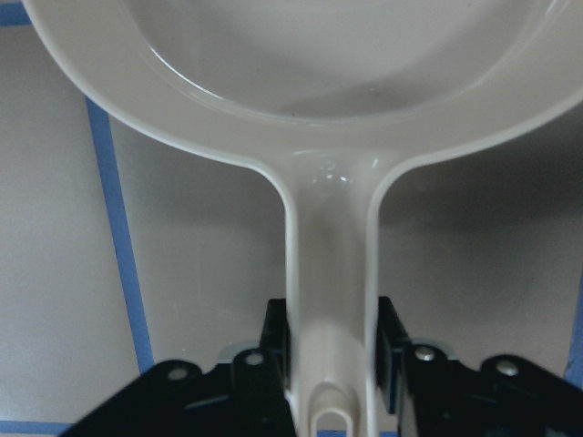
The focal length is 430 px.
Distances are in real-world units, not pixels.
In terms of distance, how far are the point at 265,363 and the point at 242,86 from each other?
0.423 ft

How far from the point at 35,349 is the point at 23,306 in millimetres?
28

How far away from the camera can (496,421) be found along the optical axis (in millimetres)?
91

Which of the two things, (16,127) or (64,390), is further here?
(64,390)

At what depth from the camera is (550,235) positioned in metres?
0.206

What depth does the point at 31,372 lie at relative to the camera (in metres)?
0.253

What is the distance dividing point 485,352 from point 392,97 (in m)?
0.144

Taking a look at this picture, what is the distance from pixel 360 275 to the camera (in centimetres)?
15.5

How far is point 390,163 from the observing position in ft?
0.482

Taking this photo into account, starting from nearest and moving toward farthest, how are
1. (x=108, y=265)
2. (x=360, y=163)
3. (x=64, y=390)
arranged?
(x=360, y=163) → (x=108, y=265) → (x=64, y=390)

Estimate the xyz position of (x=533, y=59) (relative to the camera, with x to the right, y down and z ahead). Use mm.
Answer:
(91, -61, 164)

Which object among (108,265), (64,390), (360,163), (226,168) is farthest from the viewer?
(64,390)

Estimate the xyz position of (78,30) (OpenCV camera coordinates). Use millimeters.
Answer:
(-80, -68, 154)

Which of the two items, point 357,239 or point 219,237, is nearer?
point 357,239

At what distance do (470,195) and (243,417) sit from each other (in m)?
0.156

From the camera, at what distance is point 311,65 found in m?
0.186

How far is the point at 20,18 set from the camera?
193 millimetres

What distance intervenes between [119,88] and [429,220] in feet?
0.485

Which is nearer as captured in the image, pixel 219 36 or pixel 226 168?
pixel 219 36

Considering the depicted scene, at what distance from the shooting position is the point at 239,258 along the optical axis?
22.1 centimetres

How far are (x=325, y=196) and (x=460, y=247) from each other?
9.0 cm

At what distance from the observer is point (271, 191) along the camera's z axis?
0.209 m

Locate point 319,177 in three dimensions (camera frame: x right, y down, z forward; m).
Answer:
(0.008, -0.015, 0.159)
